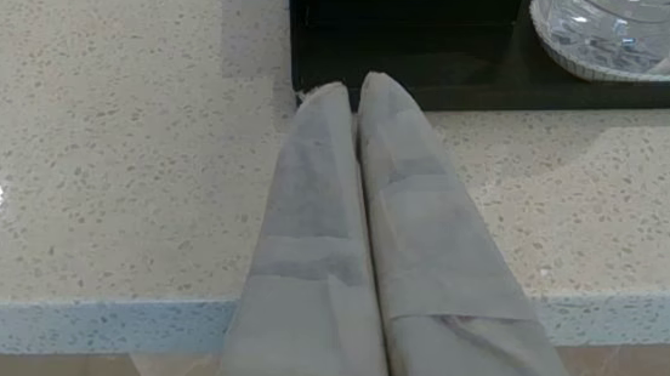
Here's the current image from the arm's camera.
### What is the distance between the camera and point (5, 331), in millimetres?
316 mm

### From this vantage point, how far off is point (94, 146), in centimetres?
36.8 cm

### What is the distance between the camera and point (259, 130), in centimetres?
38.2 cm

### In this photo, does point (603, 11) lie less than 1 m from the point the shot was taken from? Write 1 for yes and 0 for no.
1

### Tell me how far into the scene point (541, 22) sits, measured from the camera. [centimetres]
43.0 cm

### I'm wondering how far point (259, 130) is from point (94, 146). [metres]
0.078 m

